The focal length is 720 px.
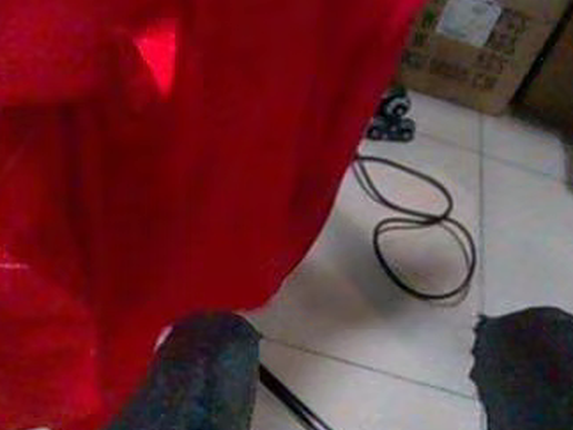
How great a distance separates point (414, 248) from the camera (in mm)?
1102

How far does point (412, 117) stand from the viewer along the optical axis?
1334 mm

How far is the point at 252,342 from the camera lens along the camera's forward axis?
0.10 metres

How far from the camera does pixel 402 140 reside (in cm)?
127.3

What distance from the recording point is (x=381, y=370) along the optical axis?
932mm

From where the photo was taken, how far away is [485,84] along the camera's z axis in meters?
1.34

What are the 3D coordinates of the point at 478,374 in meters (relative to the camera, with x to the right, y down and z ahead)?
(0.028, 0.023, 0.101)

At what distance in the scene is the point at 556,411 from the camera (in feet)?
0.24

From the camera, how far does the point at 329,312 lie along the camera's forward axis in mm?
985

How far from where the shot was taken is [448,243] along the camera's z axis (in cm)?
112.5
